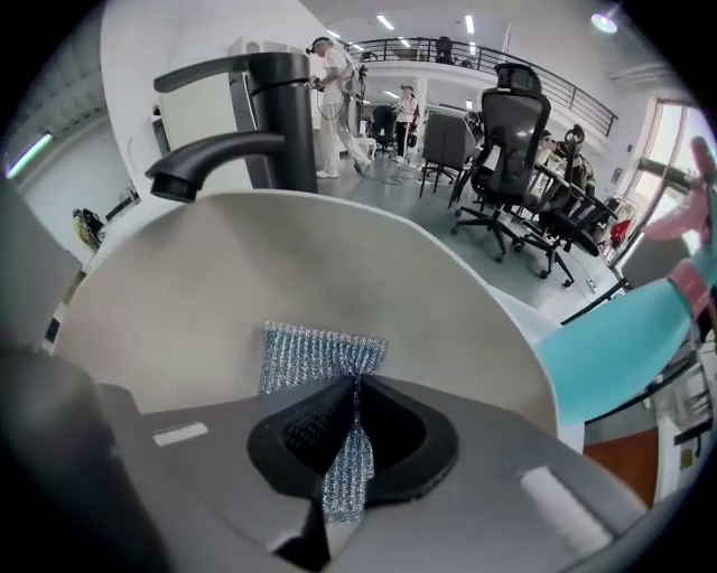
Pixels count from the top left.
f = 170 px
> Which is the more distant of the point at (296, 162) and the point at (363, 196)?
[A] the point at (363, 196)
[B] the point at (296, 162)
[A]
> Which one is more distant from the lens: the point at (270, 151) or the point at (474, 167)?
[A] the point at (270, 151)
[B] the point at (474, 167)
[B]
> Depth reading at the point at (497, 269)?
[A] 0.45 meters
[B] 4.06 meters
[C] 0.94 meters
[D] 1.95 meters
[C]
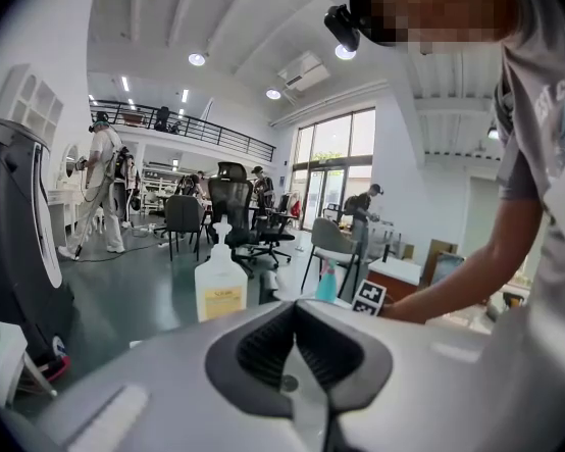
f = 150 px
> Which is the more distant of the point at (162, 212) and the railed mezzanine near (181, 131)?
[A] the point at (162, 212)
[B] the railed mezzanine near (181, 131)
[B]
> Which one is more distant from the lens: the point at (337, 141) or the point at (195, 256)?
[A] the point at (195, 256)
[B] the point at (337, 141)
[B]
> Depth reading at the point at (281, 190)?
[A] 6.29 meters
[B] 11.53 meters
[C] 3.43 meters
[A]
